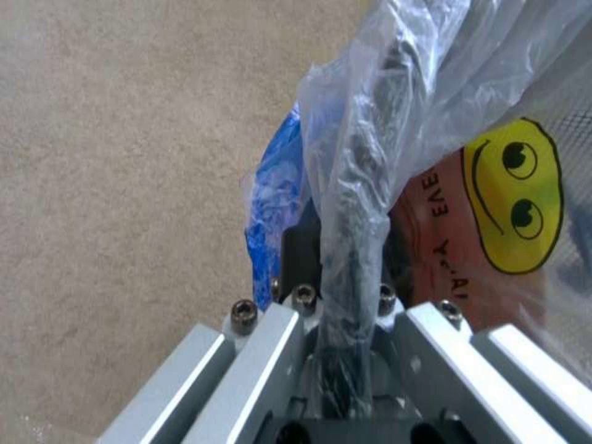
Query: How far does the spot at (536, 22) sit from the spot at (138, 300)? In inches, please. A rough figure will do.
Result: Best guess: 16 in.
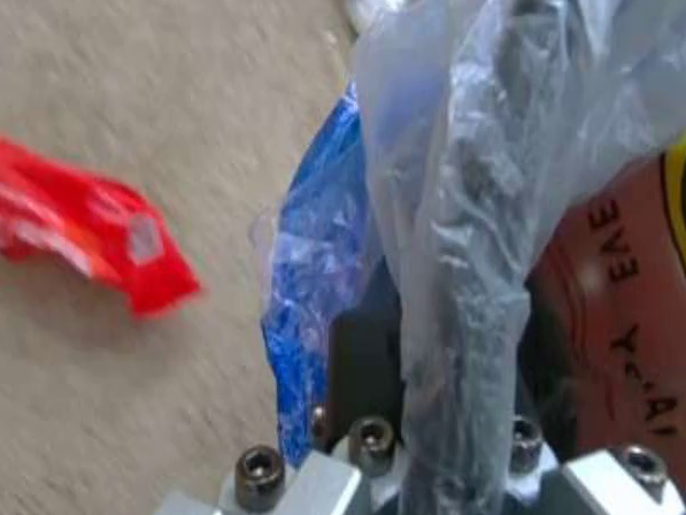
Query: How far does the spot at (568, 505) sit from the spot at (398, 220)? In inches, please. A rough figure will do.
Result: Best guess: 2 in.
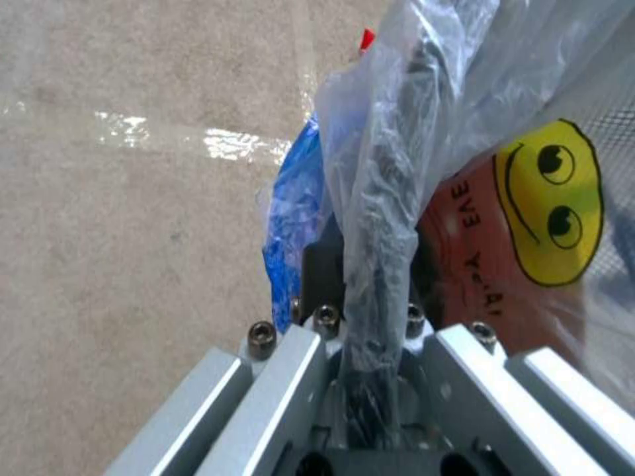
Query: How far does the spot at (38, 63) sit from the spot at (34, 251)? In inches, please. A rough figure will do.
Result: Best guess: 8 in.
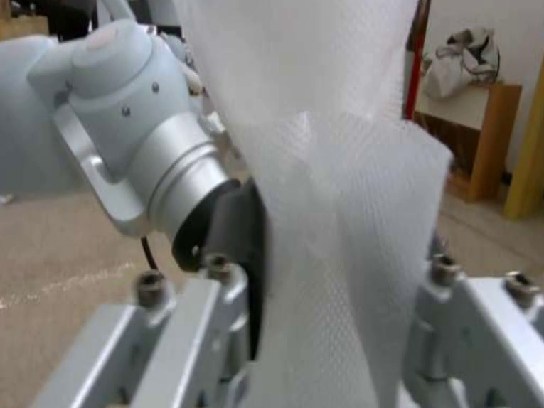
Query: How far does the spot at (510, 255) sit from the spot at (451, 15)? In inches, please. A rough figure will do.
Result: Best guess: 55 in.
